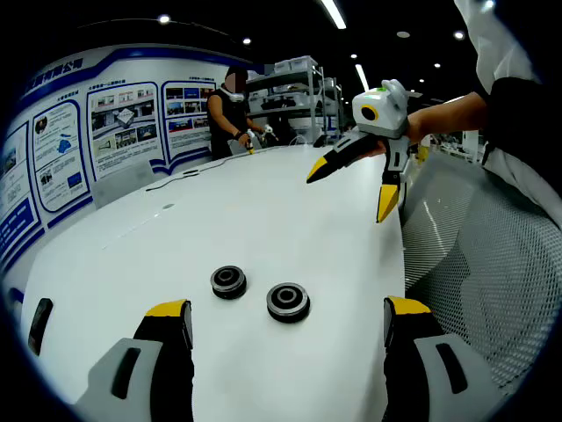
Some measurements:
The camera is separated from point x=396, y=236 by 0.276 m.
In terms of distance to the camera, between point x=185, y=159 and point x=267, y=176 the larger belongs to point x=185, y=159.
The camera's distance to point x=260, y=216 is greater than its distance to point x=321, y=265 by 0.143 m.
